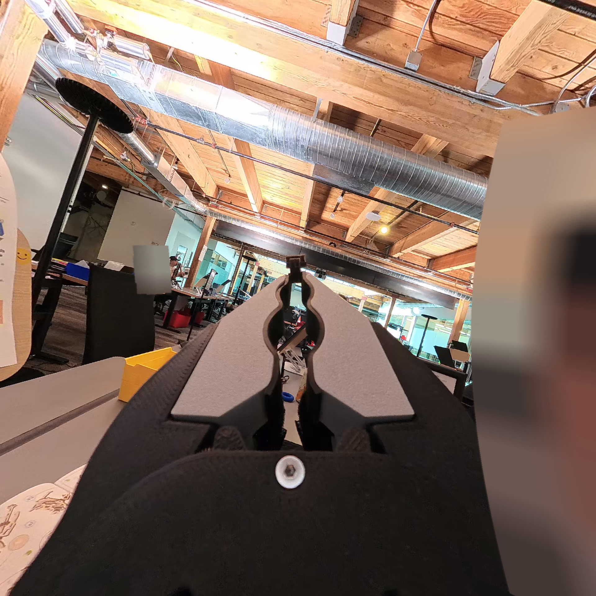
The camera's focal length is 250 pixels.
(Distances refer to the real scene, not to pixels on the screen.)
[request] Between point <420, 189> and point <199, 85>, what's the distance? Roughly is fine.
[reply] around 239 cm
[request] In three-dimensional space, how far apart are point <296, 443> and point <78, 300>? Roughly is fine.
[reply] around 545 cm
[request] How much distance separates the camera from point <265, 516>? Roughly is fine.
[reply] around 4 cm
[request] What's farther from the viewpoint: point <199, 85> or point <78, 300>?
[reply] point <78, 300>
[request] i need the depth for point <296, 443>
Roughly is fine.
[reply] around 68 cm
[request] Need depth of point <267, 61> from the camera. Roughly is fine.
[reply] around 205 cm
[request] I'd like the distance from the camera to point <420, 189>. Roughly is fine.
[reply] around 258 cm
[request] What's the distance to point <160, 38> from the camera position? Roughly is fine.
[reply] around 214 cm
